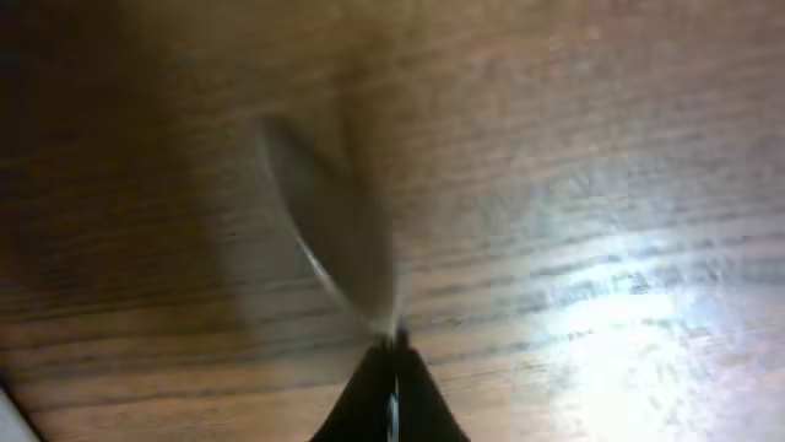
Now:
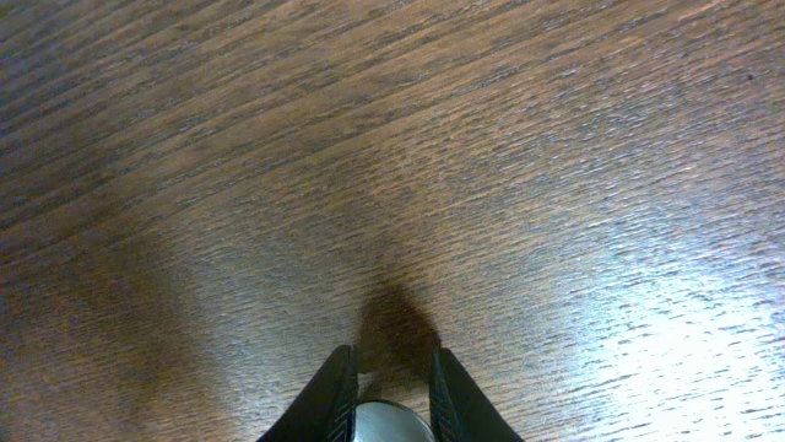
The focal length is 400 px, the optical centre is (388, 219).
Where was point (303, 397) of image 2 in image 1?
on the gripper
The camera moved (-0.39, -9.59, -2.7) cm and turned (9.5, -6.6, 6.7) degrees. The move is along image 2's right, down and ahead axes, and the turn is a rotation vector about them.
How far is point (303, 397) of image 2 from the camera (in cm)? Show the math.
In image 1: it moves with the camera, so can't triangulate
Estimated depth ≈ 6.7 cm
